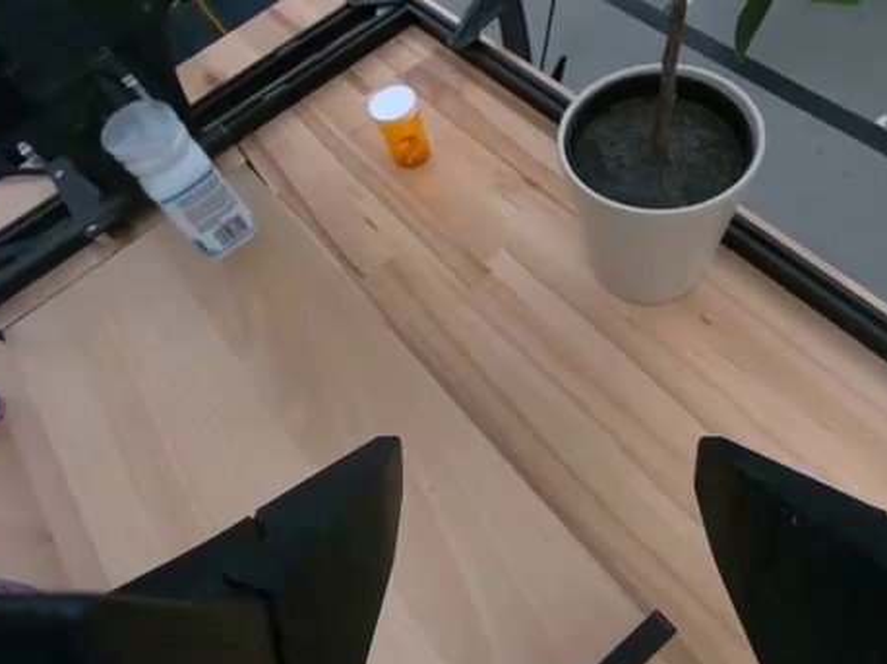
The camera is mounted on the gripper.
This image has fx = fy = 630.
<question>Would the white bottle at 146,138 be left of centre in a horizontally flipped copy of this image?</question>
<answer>No.</answer>
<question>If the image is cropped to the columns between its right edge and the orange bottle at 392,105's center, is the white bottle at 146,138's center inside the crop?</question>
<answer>No.</answer>
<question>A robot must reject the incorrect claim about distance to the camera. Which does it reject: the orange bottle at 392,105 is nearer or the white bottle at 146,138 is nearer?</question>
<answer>The orange bottle is nearer.</answer>
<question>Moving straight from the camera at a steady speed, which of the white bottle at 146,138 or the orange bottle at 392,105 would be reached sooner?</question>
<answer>The white bottle.</answer>
